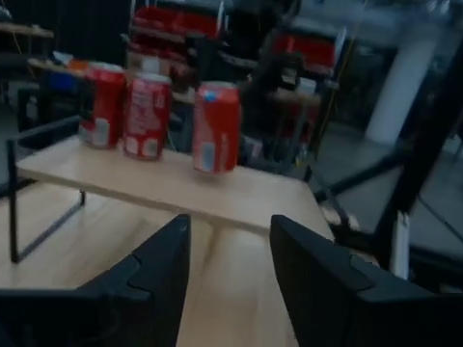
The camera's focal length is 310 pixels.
Question: how long the red can at column 216, row 105 in real life
(in millimeters)
Answer: 122

Question: Quick one: is the red can at column 216, row 105 under 80 mm wide? Reply YES or NO.
Answer: YES

